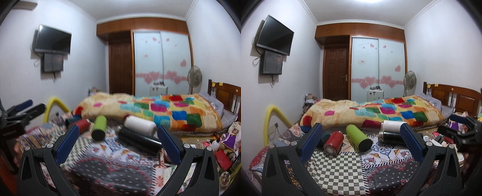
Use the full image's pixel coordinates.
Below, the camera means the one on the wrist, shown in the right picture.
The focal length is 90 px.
(1) depth from camera for the black cup at (390, 138)
Options: 0.17 meters | 0.03 meters | 0.36 meters | 0.08 meters
Solution: 0.36 meters
(2) How far apart are pixel (366, 68) and the red cup at (333, 142) in real space, point to point?
Options: 1.25 meters | 2.13 meters | 3.61 meters
Solution: 2.13 meters
(3) Would the colourful blanket at (376, 111) be farther from the viewpoint than the green cup at (358, 138)?
Options: No | Yes
Solution: Yes
(4) Give me the direct distance from the black cup at (390, 138) to the colourful blanket at (376, 111).
Options: 0.35 meters | 0.52 meters | 0.24 meters
Solution: 0.52 meters
(5) Give the depth of the white cup at (391, 126) relative to the camera.
Options: 0.42 meters | 1.07 meters | 0.67 meters
Solution: 0.42 meters
(6) Please estimate how far the white cup at (391, 126) lies from the green cup at (358, 138).
Options: 0.26 meters | 0.18 meters
Solution: 0.18 meters
(7) Which is nearer to the camera, would you say: pixel (309, 151) or the red cup at (333, 142)?
Options: pixel (309, 151) | the red cup at (333, 142)
Solution: pixel (309, 151)
(8) How far off is pixel (422, 44) from whoever took this picture?
Options: 2.42 meters | 7.00 meters | 4.12 meters | 1.43 meters
Solution: 1.43 meters
